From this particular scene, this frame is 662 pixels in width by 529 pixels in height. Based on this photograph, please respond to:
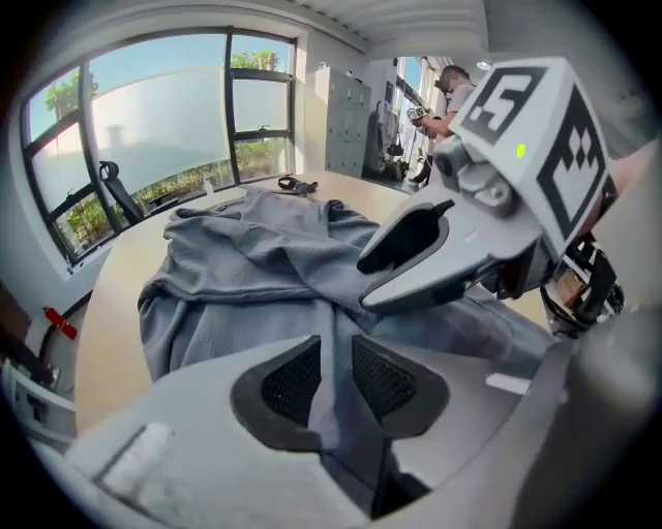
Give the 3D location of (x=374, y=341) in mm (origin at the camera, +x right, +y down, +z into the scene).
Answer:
(25, 49, 86)

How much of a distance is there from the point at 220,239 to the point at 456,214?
28.6cm

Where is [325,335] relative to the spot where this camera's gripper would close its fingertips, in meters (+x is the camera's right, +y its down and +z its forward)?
(-0.016, 0.018, 0.031)

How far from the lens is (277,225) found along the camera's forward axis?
263 mm

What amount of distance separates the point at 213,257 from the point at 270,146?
2.437 metres

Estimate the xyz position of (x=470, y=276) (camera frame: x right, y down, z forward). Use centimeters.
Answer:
(8.1, 0.9, 7.5)

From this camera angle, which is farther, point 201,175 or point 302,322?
point 201,175

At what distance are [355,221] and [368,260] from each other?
142mm

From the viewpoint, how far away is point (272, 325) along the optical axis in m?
0.144

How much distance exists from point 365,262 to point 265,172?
2.529m

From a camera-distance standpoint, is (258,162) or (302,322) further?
(258,162)

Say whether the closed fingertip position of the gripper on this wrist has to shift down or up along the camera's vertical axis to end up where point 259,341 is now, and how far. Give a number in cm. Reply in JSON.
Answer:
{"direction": "down", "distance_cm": 2.6}

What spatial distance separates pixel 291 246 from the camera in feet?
0.589

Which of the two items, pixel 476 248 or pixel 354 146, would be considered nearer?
pixel 476 248

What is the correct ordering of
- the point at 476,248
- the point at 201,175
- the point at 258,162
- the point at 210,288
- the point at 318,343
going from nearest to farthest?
the point at 476,248, the point at 318,343, the point at 210,288, the point at 201,175, the point at 258,162

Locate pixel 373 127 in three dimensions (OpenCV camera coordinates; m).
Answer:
(0.720, -2.375, 2.231)

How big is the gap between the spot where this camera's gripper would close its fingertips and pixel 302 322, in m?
0.056

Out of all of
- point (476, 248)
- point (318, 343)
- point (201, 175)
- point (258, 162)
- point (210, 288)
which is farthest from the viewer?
point (258, 162)

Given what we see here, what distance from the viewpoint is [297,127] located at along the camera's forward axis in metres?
1.770

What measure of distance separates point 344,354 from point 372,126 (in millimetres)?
3312

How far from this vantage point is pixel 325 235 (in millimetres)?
237

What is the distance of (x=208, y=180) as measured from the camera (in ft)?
4.933

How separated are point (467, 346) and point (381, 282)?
0.134 m

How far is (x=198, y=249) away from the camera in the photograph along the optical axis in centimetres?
19.1

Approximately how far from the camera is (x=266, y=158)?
1.920 m

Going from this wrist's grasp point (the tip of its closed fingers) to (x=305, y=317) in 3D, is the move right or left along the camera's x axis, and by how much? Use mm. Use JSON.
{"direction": "left", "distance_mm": 36}

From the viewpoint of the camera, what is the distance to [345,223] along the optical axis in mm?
277
